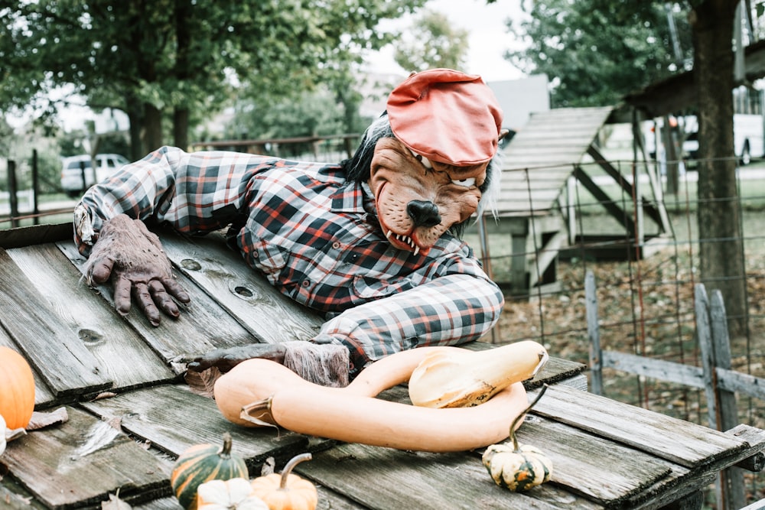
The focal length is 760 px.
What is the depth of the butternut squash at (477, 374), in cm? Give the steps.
Edge pixels: (408, 382), (543, 366)
Actual span ≈ 34.7 cm
Span in the image = √((543 - 408)² + (382 - 366)²) = 136 px
Distance from the camera = focal length × actual span / span in the image = 760 × 34.7 / 136 = 193.9 cm
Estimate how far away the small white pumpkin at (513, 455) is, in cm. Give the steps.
Edge pixels: (546, 388), (481, 461)
Actual span ≈ 20.3 cm
Span in the image = √((546 - 481)² + (461 - 388)²) = 98 px
Distance from the camera = focal length × actual span / span in the image = 760 × 20.3 / 98 = 157.4 cm
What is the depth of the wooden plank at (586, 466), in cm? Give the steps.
Edge pixels: (519, 427), (662, 479)
Actual span ≈ 34.5 cm
Span in the image = √((662 - 519)² + (479 - 427)²) = 152 px
Distance from the camera = focal length × actual span / span in the image = 760 × 34.5 / 152 = 172.5 cm
